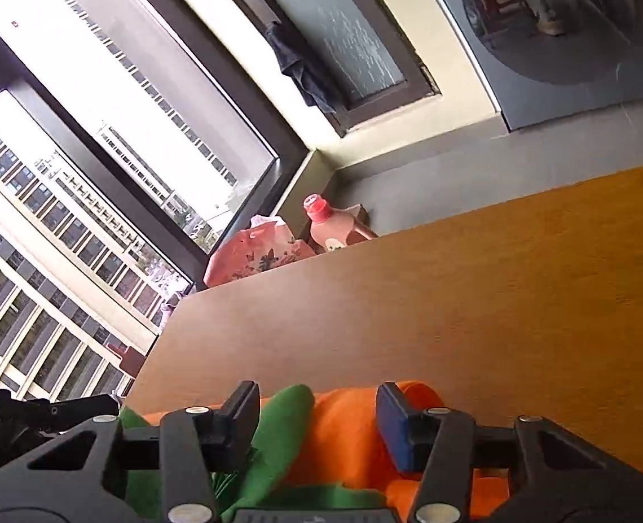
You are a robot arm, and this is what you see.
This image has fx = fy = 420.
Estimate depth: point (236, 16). 1.38 m.
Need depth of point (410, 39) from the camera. 1.26 m.
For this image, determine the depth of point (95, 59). 1.28 m.
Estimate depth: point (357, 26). 1.32 m.
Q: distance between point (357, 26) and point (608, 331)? 1.42 m.
